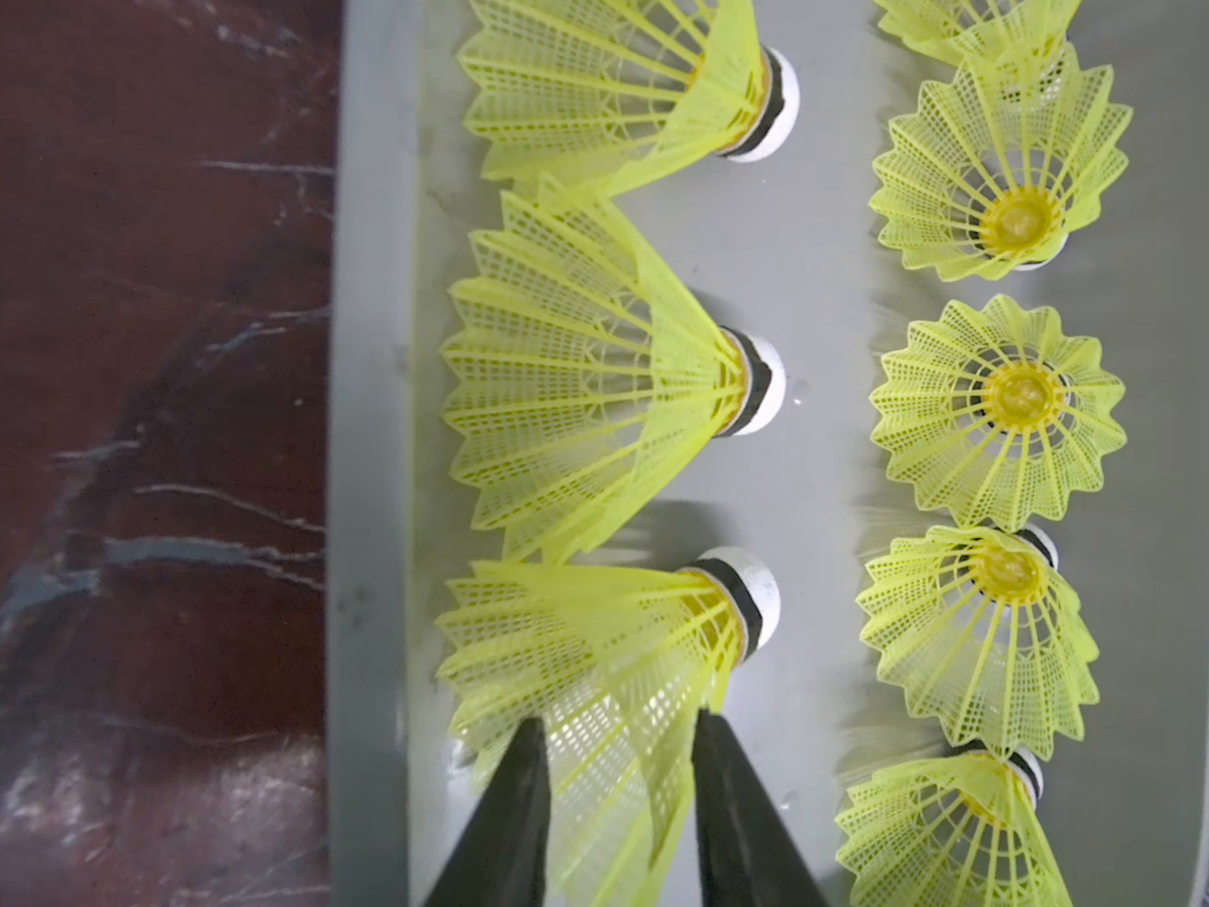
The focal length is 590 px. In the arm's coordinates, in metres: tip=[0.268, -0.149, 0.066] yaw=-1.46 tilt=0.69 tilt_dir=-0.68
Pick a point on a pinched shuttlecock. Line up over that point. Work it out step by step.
Pinched shuttlecock: at (994, 398)
Spot straight below the gripper: (618, 738)
Offset right in the image ≈ 0.177 m
Offset up in the image ≈ 0.053 m
Image right, in the arm's axes = (cos(yaw), sin(yaw)) = (cos(-1.46), sin(-1.46)) = (0.111, -0.994)
Image up, in the arm's axes = (-sin(yaw), cos(yaw)) = (0.994, 0.111)
Move = offset right * image right + offset up * image up = 0.177 * (0.111, -0.994) + 0.053 * (0.994, 0.111) = (0.072, -0.170) m
New position = tip + move = (0.268, -0.149) + (0.072, -0.170) = (0.340, -0.319) m
Distance to move = sqrt(0.072^2 + (-0.170)^2) = 0.185 m
Lined up before moving (within 0.02 m)? 0.185 >= 0.02, so no
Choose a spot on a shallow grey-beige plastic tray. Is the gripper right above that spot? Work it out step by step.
Shallow grey-beige plastic tray: at (765, 230)
Spot straight below the gripper: (618, 738)
Offset right in the image ≈ 0.076 m
Offset up in the image ≈ 0.098 m
Image right, in the arm's axes = (cos(yaw), sin(yaw)) = (cos(-1.46), sin(-1.46)) = (0.111, -0.994)
Image up, in the arm's axes = (-sin(yaw), cos(yaw)) = (0.994, 0.111)
Move = offset right * image right + offset up * image up = 0.076 * (0.111, -0.994) + 0.098 * (0.994, 0.111) = (0.106, -0.065) m
New position = tip + move = (0.268, -0.149) + (0.106, -0.065) = (0.374, -0.214) m
Distance to move = sqrt(0.106^2 + (-0.065)^2) = 0.124 m
Lined up (within 0.02 m)? 0.124 >= 0.02, so no
